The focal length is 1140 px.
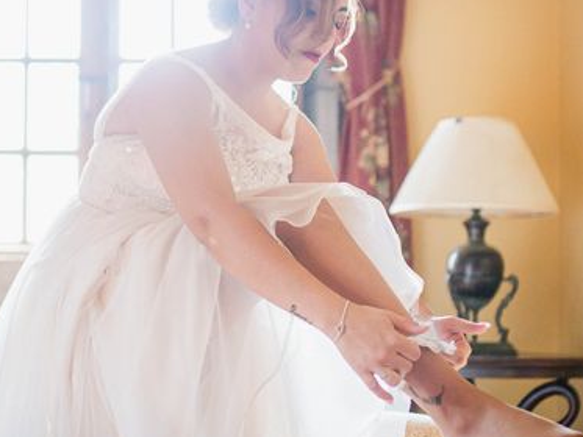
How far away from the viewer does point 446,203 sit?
9.86ft

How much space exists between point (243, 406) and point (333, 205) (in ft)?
1.09

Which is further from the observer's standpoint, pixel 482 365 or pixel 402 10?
pixel 402 10

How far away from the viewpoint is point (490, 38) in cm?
360

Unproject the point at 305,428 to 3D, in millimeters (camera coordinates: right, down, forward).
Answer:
(20, 304, 1654)

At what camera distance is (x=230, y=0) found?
1.90m

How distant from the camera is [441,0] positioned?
11.8 ft

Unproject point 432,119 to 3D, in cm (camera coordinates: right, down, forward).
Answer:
(44, -31, 358)

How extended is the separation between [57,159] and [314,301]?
2.67m

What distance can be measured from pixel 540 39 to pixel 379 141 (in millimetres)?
636

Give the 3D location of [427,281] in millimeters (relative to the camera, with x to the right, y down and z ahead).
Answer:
(427, 199, 3571)

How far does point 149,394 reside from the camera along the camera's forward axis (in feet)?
5.04

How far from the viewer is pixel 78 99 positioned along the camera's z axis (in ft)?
13.0

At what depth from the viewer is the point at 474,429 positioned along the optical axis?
148cm

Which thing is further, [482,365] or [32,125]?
[32,125]

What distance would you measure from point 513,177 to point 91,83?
162 cm

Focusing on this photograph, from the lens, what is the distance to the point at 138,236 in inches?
65.9

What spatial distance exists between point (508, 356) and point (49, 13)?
205 cm

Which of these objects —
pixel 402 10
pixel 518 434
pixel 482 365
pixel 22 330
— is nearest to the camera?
pixel 518 434

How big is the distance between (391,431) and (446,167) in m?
1.20

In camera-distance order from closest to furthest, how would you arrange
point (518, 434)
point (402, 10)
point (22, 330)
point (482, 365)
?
point (518, 434) < point (22, 330) < point (482, 365) < point (402, 10)

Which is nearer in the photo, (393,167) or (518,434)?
(518,434)

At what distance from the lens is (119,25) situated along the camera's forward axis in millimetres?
4001
